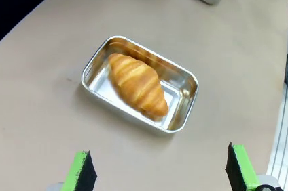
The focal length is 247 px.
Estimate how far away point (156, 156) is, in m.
0.406
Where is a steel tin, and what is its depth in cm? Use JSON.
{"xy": [127, 108], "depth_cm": 42.9}
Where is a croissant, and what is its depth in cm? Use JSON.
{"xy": [136, 84], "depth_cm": 41.5}
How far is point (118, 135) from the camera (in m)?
0.403
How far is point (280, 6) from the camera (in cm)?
78.2
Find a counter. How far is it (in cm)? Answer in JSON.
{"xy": [19, 112], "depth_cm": 36.9}
